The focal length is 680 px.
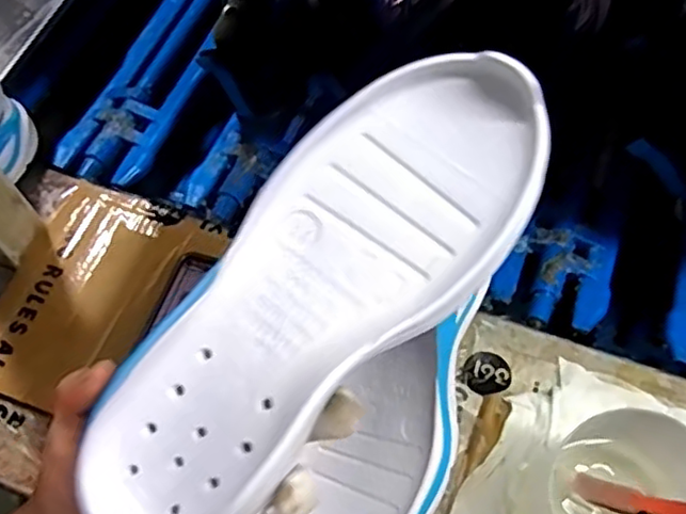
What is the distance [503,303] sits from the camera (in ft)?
1.76

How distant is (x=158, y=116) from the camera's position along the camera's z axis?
66.8 centimetres

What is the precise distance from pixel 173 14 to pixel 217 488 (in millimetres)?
609

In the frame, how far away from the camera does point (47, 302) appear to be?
51.4 cm

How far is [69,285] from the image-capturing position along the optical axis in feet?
1.72

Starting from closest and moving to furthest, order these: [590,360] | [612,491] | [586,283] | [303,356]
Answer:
1. [303,356]
2. [612,491]
3. [590,360]
4. [586,283]

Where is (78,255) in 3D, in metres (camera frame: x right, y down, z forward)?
(-0.207, -0.001, 0.531)

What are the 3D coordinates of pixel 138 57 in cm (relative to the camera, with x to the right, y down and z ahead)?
(-21.3, -20.8, 71.4)

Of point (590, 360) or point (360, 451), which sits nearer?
point (360, 451)

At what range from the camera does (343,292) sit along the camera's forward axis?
0.905 ft

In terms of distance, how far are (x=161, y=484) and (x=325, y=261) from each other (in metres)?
0.11

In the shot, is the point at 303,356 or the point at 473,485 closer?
the point at 303,356

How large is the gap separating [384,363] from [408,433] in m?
0.04

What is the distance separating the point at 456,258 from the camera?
0.27 m

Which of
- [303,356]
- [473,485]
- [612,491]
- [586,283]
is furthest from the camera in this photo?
[586,283]

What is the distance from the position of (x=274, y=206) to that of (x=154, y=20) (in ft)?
1.76

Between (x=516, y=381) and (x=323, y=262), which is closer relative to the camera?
(x=323, y=262)

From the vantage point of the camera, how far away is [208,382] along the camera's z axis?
0.28 metres

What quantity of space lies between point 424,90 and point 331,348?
0.11m

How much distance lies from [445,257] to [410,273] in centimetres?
1.6

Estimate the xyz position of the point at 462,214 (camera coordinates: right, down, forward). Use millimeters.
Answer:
(47, -17, 270)

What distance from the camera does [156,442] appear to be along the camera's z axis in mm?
275

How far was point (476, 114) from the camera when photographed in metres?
0.27
